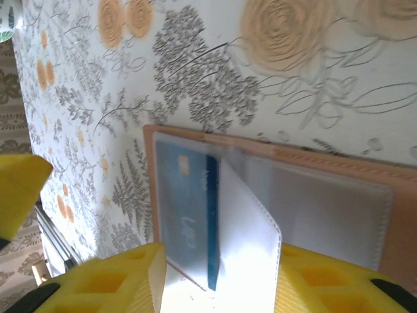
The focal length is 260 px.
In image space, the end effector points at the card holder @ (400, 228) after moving up.
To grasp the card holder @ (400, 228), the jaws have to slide right.
